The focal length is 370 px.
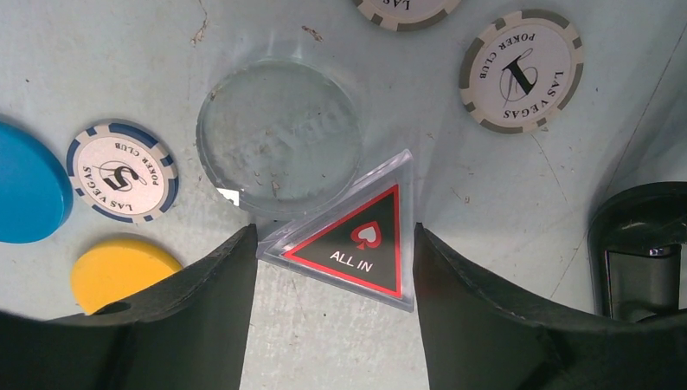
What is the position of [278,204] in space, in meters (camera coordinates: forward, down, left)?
(0.146, 0.004, 0.026)

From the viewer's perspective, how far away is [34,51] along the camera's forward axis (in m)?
0.12

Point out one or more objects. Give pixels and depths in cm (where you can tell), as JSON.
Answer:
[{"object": "blue disc", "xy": [13, 191], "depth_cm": 13.8}, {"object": "red triangular marker", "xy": [354, 242], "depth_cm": 14.9}, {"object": "clear disc", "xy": [279, 138]}, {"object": "yellow disc", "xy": [121, 273], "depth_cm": 15.5}]

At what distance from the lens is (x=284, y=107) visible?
128 mm

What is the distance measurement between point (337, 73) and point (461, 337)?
0.09m

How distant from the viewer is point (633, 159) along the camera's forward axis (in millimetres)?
140

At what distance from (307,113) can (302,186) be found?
2.9cm

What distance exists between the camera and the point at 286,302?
17.0 cm

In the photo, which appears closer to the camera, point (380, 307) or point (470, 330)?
point (470, 330)

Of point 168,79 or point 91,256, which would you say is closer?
point 168,79

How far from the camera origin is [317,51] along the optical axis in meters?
0.12

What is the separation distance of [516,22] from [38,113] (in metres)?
0.17

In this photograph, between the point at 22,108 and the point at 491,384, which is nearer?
the point at 491,384

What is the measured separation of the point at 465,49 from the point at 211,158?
9.6cm

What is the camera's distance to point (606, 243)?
0.14 meters

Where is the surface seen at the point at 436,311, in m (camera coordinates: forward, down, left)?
(0.113, 0.035, -0.028)

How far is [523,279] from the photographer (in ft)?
0.55

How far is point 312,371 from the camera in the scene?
192mm
